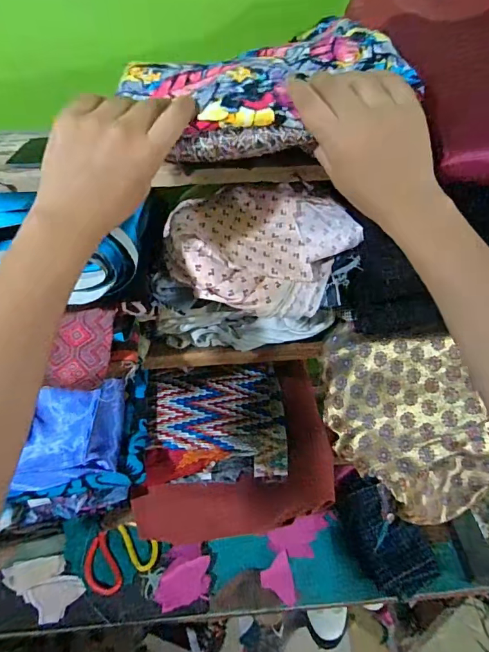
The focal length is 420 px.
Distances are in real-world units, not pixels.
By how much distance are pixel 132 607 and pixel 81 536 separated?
0.503 ft

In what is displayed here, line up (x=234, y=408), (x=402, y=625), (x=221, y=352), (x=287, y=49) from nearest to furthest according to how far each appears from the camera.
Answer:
(x=287, y=49) → (x=221, y=352) → (x=234, y=408) → (x=402, y=625)

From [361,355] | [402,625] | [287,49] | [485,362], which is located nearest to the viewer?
[485,362]

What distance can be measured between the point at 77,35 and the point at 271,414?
745 mm

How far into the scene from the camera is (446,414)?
1.400 feet

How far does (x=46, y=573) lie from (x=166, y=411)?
0.435m

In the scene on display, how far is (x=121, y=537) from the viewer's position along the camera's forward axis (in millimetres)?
774

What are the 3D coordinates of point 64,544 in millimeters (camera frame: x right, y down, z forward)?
(-330, 402, 771)

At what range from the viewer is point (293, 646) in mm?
1104

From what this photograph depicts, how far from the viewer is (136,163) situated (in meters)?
0.289

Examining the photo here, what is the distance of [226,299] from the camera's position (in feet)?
1.294

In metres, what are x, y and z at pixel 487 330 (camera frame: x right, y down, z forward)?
(0.165, 0.003, 0.285)

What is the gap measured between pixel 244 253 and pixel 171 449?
0.299 meters

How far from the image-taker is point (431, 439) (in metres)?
0.423

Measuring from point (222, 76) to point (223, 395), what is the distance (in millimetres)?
404

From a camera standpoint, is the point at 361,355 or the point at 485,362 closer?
the point at 485,362

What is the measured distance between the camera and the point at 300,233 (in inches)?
16.61

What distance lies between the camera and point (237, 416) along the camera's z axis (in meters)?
0.596

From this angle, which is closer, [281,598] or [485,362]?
[485,362]

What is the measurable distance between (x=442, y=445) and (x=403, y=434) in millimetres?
37

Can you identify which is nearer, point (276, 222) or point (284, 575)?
point (276, 222)

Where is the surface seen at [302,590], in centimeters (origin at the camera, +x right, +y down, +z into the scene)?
(10.3, 47.1, 74.6)

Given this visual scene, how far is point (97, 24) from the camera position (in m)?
0.759
